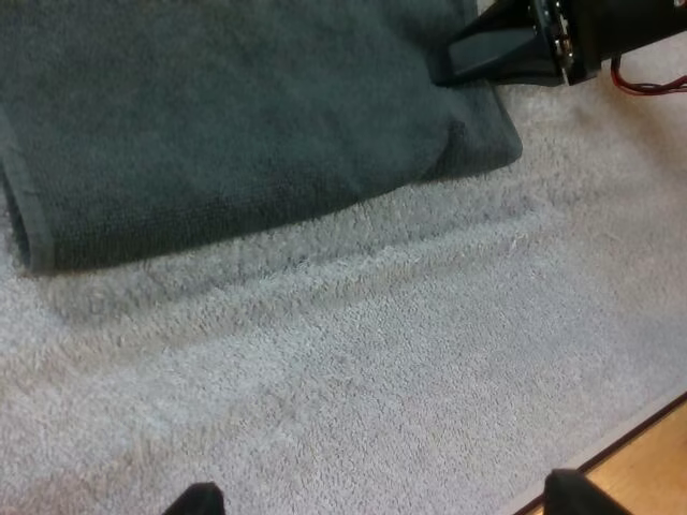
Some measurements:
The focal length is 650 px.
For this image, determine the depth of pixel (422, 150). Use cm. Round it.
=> About 35cm
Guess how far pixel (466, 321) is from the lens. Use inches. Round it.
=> About 14in
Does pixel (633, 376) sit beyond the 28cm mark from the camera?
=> Yes
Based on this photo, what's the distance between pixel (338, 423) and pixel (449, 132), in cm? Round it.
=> About 17cm
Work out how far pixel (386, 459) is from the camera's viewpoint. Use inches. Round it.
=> About 12in
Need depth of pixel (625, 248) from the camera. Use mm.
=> About 434mm
